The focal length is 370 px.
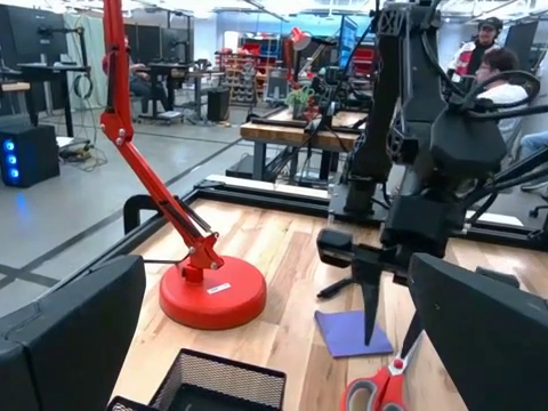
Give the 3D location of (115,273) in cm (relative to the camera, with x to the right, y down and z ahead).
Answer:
(-3.9, 1.7, 8.8)

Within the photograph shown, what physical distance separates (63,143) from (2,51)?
98.5 cm

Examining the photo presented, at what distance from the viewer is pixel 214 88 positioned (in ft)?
16.65

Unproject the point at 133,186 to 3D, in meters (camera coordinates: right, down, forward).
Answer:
(-1.297, -0.172, 3.320)

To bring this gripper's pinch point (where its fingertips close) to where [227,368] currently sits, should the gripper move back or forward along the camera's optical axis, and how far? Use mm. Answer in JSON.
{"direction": "forward", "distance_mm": 242}

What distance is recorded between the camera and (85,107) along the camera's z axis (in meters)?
4.37

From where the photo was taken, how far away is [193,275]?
49.6 centimetres

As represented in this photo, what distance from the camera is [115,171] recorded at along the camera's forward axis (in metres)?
3.67

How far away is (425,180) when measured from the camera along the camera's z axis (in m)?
0.38

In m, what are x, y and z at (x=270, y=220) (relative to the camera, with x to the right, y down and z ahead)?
(-0.010, 0.033, 0.782)

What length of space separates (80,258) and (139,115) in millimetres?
3576

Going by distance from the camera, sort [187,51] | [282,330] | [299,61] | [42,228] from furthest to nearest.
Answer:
[187,51] → [299,61] → [42,228] → [282,330]

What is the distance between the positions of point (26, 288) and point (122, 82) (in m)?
1.85

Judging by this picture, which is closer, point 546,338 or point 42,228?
point 546,338

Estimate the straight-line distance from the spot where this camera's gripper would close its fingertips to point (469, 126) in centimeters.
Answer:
32.8

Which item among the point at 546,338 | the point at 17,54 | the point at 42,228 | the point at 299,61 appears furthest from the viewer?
the point at 17,54

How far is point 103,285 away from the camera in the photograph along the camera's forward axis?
0.08 m

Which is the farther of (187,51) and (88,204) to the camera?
(187,51)

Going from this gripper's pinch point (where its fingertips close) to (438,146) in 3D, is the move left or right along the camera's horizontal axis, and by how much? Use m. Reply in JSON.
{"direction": "right", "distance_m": 0.149}

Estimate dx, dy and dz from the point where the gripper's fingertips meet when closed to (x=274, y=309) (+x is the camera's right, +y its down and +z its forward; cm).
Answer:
(-0.3, 12.3, 39.6)

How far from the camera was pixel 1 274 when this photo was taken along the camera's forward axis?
192.8 centimetres

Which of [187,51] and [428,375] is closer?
[428,375]

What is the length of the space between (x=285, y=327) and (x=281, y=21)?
484.8 cm

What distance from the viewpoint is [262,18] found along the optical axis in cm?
468.5

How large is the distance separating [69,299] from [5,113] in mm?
4393

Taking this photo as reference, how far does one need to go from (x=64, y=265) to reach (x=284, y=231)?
1.84 meters

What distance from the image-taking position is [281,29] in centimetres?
467.9
